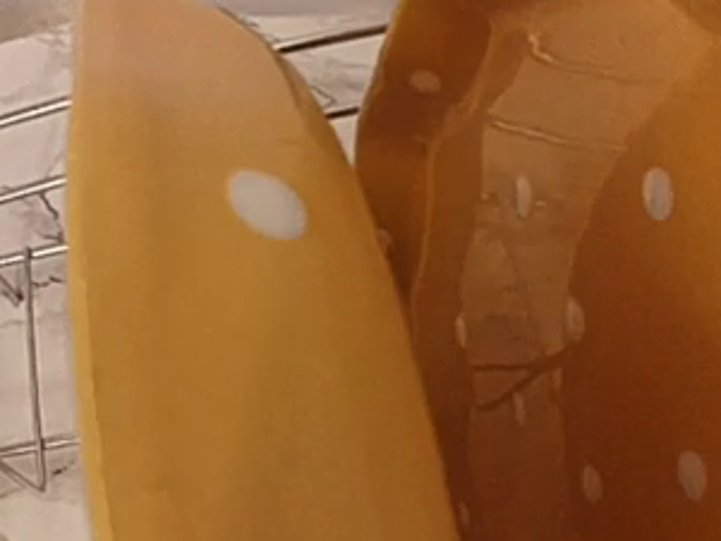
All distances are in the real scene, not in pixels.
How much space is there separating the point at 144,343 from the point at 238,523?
0.042 feet

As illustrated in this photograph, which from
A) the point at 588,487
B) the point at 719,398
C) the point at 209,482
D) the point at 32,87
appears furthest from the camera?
the point at 32,87

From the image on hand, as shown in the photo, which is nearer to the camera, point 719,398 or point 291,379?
point 291,379

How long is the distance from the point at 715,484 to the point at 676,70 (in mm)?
52

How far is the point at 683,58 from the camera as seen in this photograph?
0.298 feet

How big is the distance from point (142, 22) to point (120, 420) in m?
0.049

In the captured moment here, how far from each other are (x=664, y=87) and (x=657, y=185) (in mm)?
14

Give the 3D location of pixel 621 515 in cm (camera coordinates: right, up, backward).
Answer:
(4.1, -3.8, -12.2)

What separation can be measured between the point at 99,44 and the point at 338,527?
0.050 m

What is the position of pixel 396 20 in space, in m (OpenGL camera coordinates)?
(0.007, 0.048, -0.153)

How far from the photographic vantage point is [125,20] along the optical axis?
0.264 ft

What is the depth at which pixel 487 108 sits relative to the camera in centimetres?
15.8

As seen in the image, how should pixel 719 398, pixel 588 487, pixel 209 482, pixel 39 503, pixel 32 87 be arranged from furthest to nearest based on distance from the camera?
pixel 32 87, pixel 39 503, pixel 588 487, pixel 719 398, pixel 209 482

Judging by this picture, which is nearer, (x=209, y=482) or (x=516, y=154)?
(x=209, y=482)

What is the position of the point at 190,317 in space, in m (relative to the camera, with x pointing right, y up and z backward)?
(-0.012, -0.003, -0.055)

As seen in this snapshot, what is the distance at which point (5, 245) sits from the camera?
279mm

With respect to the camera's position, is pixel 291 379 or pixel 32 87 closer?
pixel 291 379

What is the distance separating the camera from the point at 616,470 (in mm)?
122

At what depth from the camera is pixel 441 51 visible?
0.156 metres

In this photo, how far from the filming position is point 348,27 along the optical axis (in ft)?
1.000

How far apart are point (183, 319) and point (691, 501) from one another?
0.078m

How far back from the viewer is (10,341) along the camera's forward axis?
0.264 meters

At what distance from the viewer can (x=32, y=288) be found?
0.887 feet
